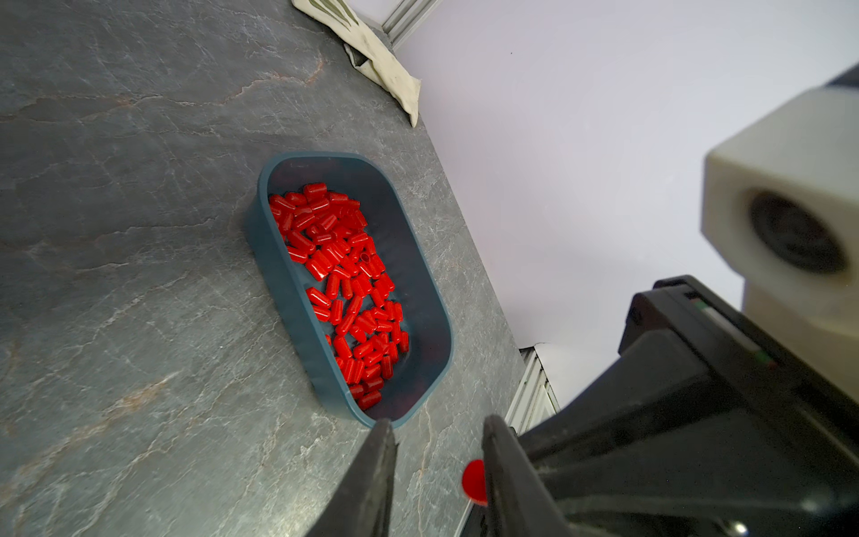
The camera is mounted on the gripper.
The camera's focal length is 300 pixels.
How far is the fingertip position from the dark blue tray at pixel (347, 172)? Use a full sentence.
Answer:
Right now, the dark blue tray is 29.9 cm from the gripper tips.
